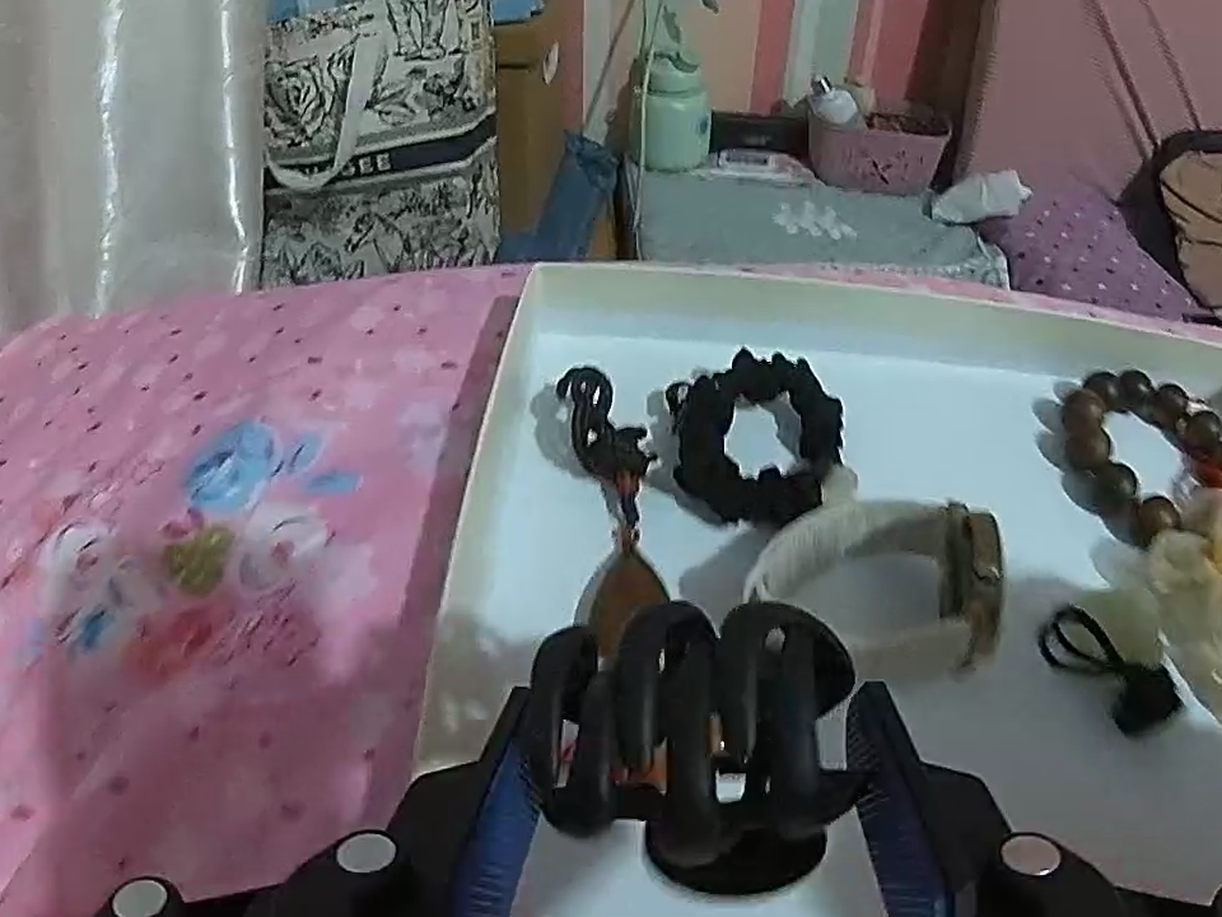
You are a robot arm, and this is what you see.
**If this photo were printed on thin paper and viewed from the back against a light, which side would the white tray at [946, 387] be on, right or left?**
left

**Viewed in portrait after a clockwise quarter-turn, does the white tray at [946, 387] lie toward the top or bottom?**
bottom

